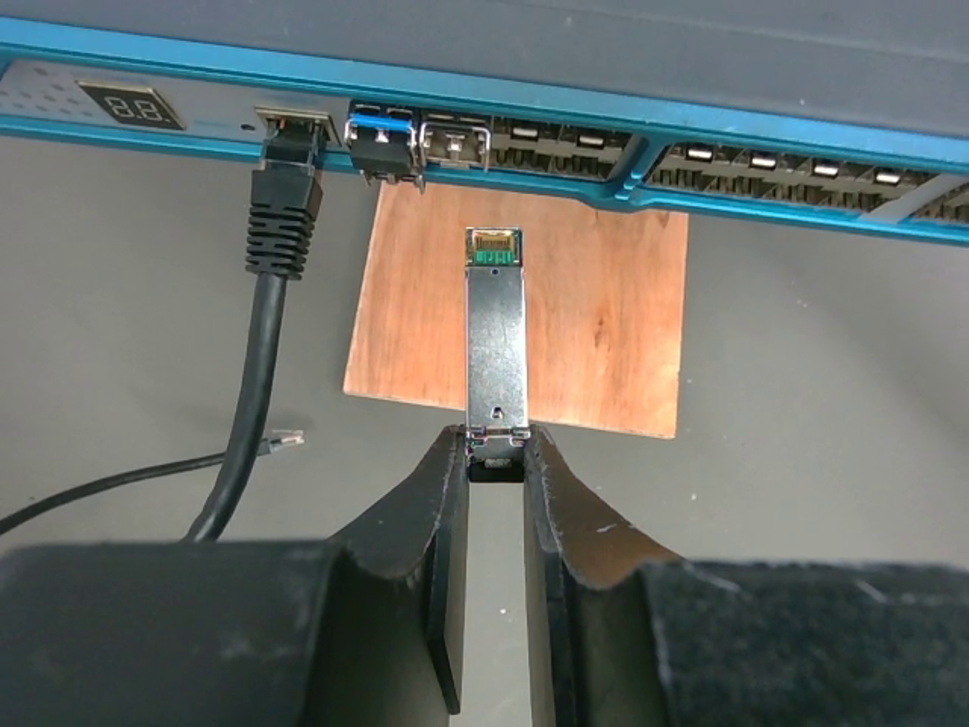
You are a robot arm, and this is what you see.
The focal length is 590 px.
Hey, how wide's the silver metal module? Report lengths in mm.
13 mm or so.
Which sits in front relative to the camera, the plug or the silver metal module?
The silver metal module, it seems.
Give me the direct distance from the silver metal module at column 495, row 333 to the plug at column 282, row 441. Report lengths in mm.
Looks like 273 mm.
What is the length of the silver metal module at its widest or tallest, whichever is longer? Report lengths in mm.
54 mm, roughly.
